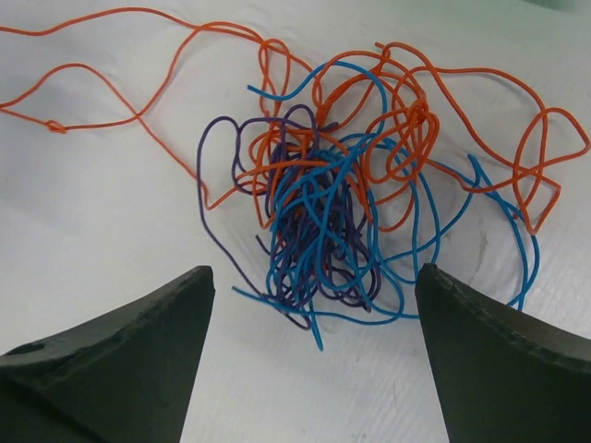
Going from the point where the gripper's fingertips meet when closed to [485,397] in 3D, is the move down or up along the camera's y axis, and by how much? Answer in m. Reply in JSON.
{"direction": "down", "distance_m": 0.022}

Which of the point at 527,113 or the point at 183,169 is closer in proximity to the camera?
the point at 527,113

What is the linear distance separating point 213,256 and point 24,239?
0.146 meters

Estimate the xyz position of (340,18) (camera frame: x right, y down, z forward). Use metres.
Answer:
(0.023, -0.105, 0.204)

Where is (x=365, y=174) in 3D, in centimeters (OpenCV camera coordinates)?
(3.4, -2.3, 19.4)

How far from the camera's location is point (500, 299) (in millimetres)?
181

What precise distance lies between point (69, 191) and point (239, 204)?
0.122m

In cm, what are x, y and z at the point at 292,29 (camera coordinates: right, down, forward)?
(-0.2, -10.3, 21.3)

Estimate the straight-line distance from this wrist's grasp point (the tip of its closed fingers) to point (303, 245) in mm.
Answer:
42

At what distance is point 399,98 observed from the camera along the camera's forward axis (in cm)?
19.3

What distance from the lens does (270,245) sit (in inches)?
8.47

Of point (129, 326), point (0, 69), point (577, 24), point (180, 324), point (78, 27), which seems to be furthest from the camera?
point (0, 69)

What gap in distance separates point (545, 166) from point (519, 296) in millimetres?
61

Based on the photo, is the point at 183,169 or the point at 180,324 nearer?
the point at 180,324

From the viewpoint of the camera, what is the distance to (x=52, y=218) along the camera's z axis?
269 millimetres

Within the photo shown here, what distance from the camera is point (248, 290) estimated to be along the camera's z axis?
22.3 cm

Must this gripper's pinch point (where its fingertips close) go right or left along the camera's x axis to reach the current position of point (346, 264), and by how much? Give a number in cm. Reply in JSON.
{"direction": "right", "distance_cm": 2.0}

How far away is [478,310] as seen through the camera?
93 mm

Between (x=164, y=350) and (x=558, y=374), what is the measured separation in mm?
87

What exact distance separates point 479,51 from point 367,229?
10.0cm

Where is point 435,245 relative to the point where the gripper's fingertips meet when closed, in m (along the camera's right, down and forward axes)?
(0.062, -0.007, 0.041)

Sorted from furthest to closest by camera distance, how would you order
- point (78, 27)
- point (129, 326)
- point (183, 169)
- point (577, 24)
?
point (78, 27) > point (183, 169) > point (577, 24) > point (129, 326)

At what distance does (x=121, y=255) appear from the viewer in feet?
0.824

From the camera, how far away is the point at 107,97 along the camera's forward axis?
0.252m

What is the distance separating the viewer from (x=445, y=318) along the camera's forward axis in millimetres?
113

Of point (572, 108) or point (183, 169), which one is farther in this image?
point (183, 169)

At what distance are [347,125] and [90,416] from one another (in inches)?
6.66
